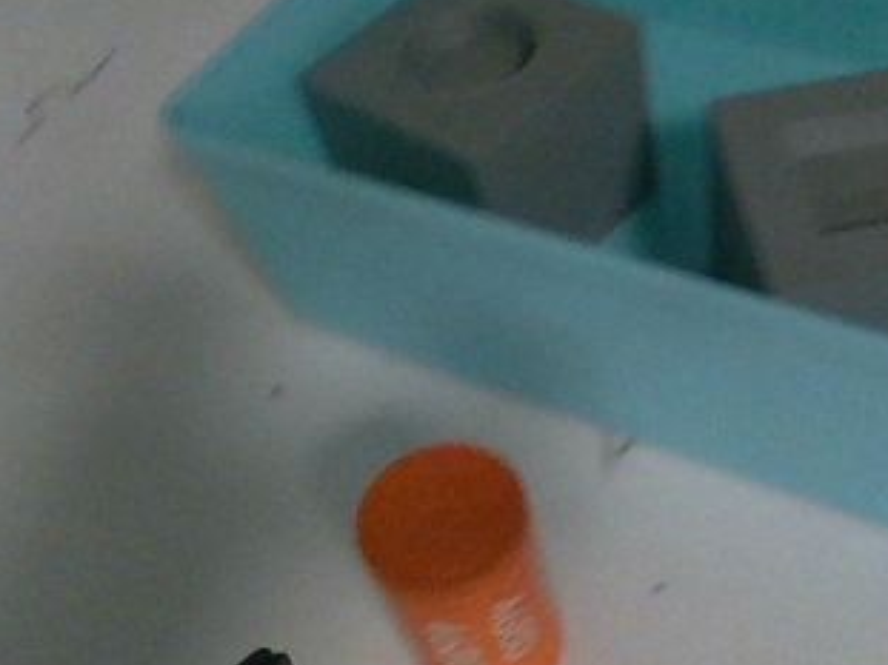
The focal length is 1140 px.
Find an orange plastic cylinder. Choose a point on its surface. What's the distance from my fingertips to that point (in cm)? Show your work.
Where the fingertips would meet: at (704, 659), depth ≈ 10.0 cm
Orange plastic cylinder: at (446, 518), depth ≈ 29.7 cm
Ahead = object depth − fingertip depth = 29.7 − 10.0 = 19.7 cm
Right of the fingertips ≈ -5.2 cm
Down from the fingertips ≈ 0.7 cm
Straight-line distance = √(ahead² + right² + down²) = √(19.7² + (-5.2)² + 0.7²) = 20.4 cm
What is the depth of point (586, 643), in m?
0.362
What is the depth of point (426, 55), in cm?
41.8
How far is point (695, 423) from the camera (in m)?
0.371
